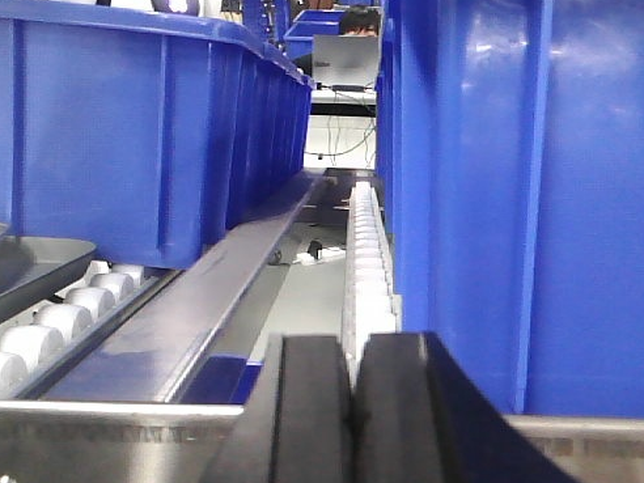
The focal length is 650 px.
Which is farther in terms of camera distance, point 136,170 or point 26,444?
point 136,170

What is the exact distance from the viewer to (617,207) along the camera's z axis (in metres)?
0.20

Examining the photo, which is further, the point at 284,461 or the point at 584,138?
the point at 584,138

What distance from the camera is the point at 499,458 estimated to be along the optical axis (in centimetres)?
7.9

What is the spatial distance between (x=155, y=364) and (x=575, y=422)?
0.17 metres

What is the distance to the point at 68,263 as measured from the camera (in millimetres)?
417

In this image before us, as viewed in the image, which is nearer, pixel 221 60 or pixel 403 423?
pixel 403 423

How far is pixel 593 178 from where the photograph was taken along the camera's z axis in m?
0.20

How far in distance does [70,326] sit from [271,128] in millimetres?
424

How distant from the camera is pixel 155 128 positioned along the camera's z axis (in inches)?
17.44

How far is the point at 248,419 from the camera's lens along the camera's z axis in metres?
0.09

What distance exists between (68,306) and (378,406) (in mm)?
316

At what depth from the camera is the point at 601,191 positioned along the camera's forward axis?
203 mm

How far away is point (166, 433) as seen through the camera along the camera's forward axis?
22.3 centimetres

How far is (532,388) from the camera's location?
8.79 inches

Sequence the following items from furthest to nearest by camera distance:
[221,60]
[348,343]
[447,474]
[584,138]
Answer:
[221,60], [348,343], [584,138], [447,474]

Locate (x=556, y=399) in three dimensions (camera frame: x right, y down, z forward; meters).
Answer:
(0.080, 0.054, 0.223)

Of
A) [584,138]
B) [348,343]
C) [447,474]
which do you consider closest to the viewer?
[447,474]

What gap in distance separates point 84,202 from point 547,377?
0.34 m

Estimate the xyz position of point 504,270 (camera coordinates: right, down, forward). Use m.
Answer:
(0.060, 0.010, 0.213)

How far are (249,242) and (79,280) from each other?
137 mm

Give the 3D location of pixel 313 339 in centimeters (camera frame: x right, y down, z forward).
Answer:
(-0.1, 1.6, 10.9)

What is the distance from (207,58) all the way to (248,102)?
12.9 cm
